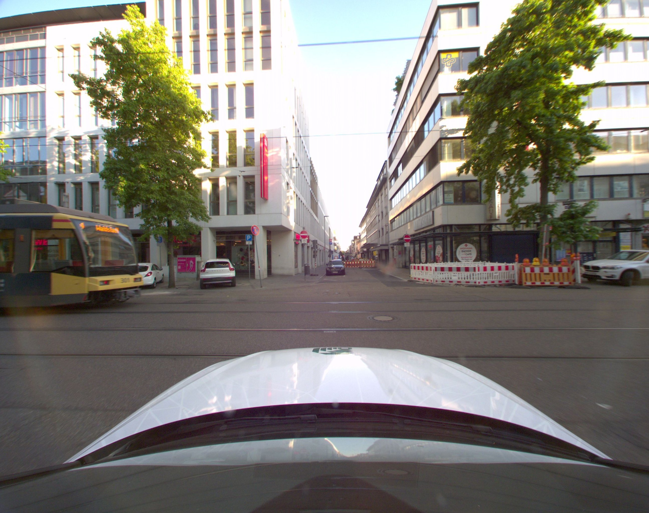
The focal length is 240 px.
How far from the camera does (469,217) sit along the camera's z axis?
1686 centimetres

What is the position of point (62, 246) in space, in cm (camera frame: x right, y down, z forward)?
(-1063, -33, 970)

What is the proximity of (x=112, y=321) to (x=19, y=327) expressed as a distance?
197 cm

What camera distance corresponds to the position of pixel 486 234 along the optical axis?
17.6 m

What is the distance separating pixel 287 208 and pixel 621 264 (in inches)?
775

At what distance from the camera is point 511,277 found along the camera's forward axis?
489 inches

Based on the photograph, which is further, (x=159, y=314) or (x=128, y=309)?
(x=128, y=309)

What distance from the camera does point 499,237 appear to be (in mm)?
17256

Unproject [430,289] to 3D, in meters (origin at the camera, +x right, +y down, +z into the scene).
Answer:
(4.67, 1.58, 11.22)

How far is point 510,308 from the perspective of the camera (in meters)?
6.83

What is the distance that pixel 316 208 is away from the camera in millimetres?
41772

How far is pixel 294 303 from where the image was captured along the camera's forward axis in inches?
322

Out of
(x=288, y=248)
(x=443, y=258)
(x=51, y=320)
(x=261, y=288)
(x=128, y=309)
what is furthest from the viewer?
(x=288, y=248)

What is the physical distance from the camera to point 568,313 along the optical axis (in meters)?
6.12

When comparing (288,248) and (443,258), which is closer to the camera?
(443,258)

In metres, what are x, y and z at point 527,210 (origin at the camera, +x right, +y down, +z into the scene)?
(10.77, -2.41, 13.21)

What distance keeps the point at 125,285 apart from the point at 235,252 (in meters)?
13.7

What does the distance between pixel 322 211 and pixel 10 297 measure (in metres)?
46.6

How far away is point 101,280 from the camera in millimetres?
7334

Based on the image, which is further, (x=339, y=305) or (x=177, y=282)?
(x=177, y=282)

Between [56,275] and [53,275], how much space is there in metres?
0.09

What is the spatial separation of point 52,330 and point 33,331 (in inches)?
17.4

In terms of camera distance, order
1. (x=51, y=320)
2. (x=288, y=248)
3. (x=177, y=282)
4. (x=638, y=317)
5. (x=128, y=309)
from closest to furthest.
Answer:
(x=638, y=317) → (x=51, y=320) → (x=128, y=309) → (x=177, y=282) → (x=288, y=248)
